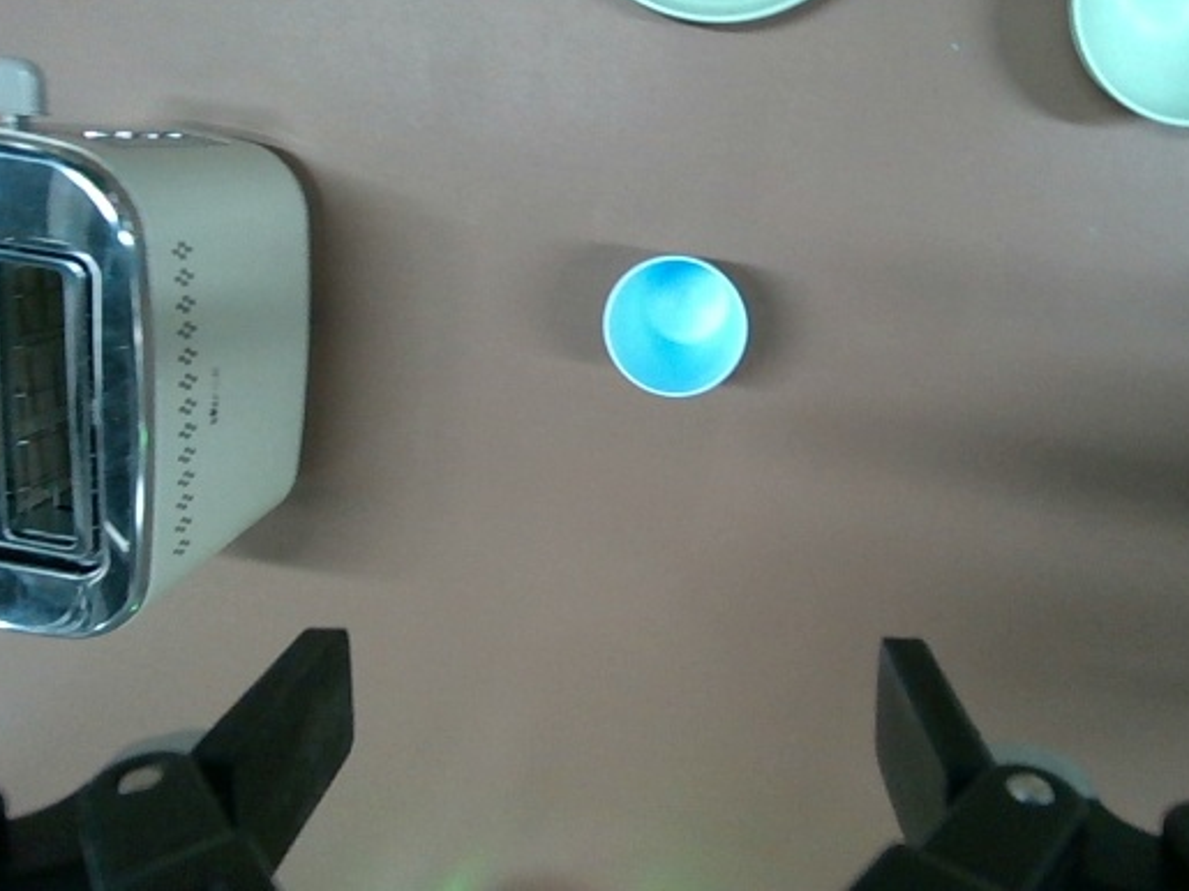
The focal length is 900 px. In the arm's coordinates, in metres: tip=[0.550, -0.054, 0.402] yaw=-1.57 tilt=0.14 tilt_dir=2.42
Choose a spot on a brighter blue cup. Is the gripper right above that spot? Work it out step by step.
Brighter blue cup: pixel (675, 324)
Where the gripper would land: (713, 325)
Gap right in the image: about -0.025 m
Gap up in the image: about 0.000 m
Image right, in the arm's axes = (cos(yaw), sin(yaw)) = (cos(-1.57), sin(-1.57)) = (0.001, -1.000)
Image up, in the arm's axes = (-sin(yaw), cos(yaw)) = (1.000, 0.001)
Move = gap right * image right + gap up * image up = -0.025 * (0.001, -1.000) + 0.000 * (1.000, 0.001) = (0.000, 0.025) m
Target = tip + move = (0.550, -0.054) + (0.000, 0.025) = (0.550, -0.029) m
Distance to move = sqrt(0.000^2 + 0.025^2) = 0.025 m
Lined up (within 0.02 m)? 0.025 >= 0.02, so no
